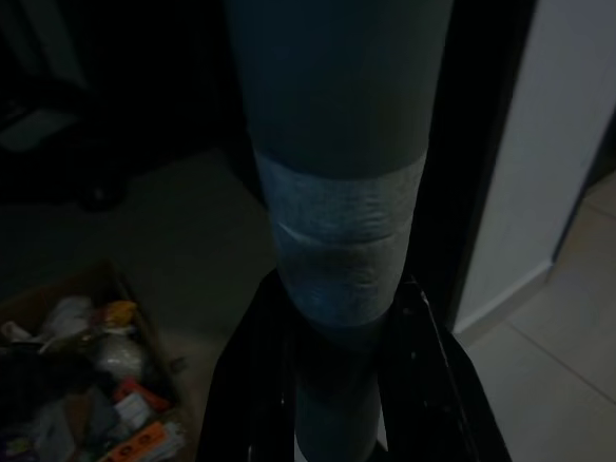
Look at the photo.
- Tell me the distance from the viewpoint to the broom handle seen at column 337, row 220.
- 5.7 cm
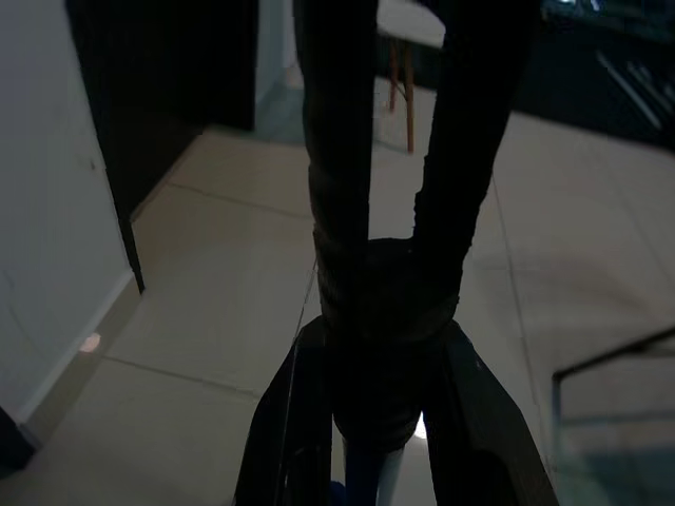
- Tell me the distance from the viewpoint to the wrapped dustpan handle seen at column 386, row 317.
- 6.4 cm
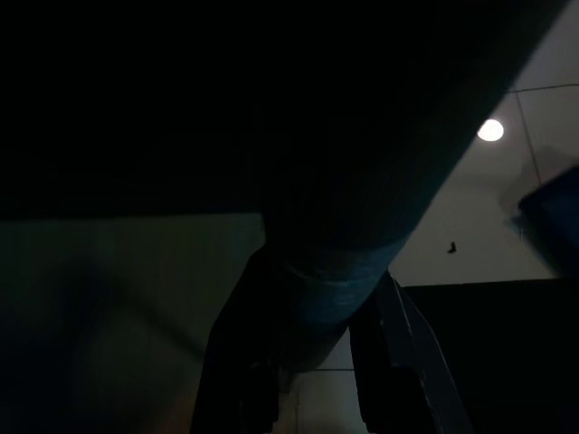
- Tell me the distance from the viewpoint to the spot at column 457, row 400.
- 6.2 cm
